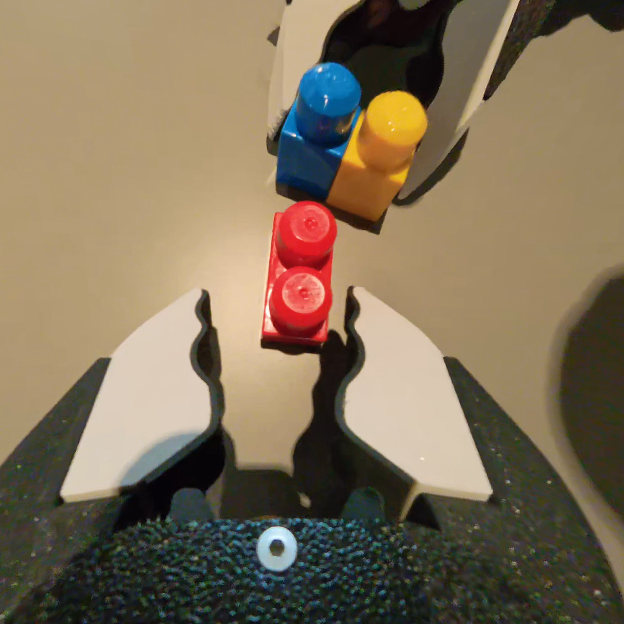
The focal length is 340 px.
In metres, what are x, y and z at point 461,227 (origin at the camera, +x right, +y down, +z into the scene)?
(0.086, -0.050, 0.210)

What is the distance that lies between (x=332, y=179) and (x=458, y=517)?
0.159 metres

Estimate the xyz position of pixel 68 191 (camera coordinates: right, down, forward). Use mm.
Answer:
(-133, -66, 173)

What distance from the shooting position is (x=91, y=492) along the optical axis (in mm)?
56

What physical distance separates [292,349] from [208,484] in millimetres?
105

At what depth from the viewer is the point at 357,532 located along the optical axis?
0.170 ft

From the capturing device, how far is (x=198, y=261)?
0.177m

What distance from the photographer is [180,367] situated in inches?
3.35

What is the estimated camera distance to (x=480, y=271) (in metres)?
0.205

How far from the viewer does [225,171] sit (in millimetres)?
192

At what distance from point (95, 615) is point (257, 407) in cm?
12.6

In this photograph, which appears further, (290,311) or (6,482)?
(290,311)

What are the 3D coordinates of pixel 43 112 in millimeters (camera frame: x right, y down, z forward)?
(-153, -114, 180)

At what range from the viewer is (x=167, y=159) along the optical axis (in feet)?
0.614

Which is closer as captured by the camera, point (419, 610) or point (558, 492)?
point (419, 610)

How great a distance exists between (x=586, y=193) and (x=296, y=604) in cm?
27.8

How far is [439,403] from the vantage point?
82mm

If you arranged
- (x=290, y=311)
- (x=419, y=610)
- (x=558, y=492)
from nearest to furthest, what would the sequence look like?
(x=419, y=610) < (x=558, y=492) < (x=290, y=311)

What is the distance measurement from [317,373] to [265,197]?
103 millimetres

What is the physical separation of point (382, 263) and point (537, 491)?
0.143 meters

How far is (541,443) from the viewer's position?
0.187 meters

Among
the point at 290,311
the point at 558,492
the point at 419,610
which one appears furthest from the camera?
the point at 290,311
